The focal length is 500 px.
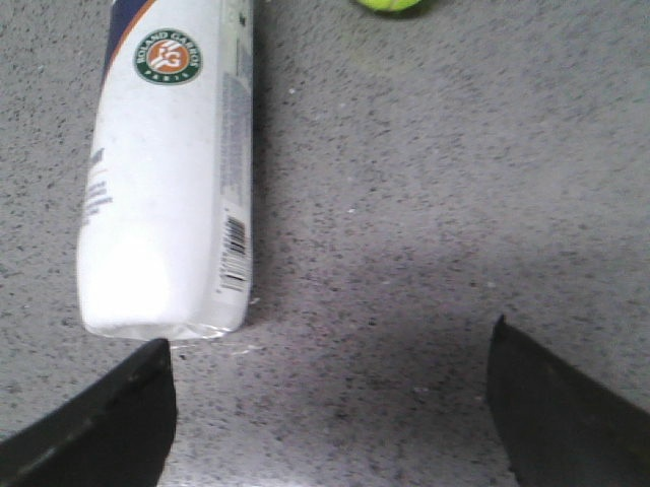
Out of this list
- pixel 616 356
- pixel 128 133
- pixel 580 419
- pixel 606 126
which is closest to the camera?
pixel 580 419

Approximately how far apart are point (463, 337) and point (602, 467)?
184mm

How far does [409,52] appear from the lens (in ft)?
1.014

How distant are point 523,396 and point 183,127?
17.3 centimetres

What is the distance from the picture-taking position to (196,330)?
214mm

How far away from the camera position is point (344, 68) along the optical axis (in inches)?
12.08

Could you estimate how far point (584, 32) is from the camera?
0.309 metres

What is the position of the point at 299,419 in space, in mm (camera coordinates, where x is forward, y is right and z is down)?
(241, -11, 90)

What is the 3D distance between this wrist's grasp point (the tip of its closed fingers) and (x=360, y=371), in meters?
0.137

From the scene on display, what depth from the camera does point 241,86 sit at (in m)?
0.245

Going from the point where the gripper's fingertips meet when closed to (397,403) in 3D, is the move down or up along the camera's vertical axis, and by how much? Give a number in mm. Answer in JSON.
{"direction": "down", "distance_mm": 51}

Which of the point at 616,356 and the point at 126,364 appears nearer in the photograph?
the point at 126,364

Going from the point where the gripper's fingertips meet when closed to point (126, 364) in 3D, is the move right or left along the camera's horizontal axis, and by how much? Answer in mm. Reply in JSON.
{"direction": "left", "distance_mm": 41}

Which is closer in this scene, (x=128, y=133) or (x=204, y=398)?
(x=128, y=133)

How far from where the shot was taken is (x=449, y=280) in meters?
0.261

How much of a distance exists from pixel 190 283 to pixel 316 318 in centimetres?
7.9

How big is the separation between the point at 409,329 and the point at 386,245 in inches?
1.80

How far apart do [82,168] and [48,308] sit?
81mm

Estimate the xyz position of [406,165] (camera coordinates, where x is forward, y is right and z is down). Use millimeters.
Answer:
(283, 48, -37)

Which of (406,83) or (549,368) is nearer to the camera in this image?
(549,368)

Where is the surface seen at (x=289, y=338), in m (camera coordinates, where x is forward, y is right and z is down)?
(0.254, -0.016, 0.054)

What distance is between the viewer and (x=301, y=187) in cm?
28.1

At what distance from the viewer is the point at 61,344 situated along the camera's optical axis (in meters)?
0.257

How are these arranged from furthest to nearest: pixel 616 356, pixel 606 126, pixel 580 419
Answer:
pixel 606 126 > pixel 616 356 > pixel 580 419

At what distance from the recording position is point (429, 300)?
25.7 centimetres

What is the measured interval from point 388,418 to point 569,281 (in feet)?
0.380

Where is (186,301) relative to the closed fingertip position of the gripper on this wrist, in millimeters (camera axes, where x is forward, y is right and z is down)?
(81, -56, -4)
